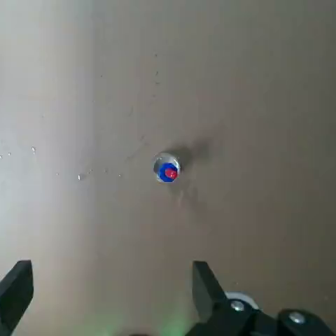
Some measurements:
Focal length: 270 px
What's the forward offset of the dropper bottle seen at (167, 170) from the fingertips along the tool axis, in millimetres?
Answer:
343
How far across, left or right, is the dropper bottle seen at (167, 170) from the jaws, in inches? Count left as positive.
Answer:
-3.0
